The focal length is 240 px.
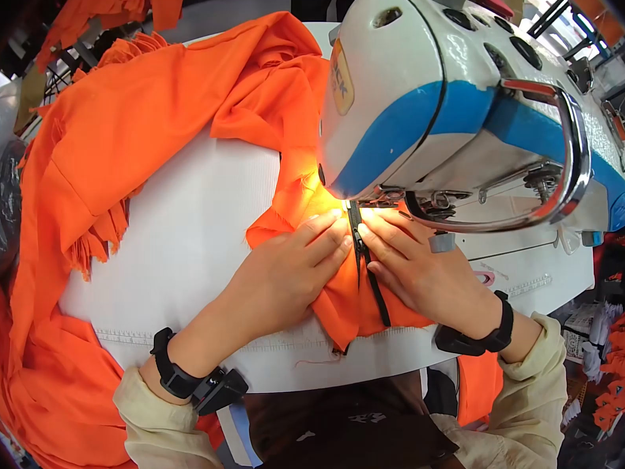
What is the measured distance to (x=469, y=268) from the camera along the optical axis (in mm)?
197

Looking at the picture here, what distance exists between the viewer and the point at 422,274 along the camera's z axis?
19.7 centimetres

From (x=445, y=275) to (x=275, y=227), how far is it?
16.5 centimetres

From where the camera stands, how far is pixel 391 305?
23.9 cm

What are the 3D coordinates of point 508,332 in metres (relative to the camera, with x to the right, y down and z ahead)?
(0.199, 0.097, 0.171)

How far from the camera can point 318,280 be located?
20.0 cm

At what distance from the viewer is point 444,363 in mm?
502

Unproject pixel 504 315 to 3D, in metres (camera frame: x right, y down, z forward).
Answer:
(0.192, 0.079, 0.177)

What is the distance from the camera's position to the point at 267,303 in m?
0.189

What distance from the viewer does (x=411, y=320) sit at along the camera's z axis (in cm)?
22.8

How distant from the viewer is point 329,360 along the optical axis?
242mm

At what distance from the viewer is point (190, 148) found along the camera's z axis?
26.4 centimetres

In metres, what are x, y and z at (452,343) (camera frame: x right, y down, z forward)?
(0.153, 0.118, 0.216)
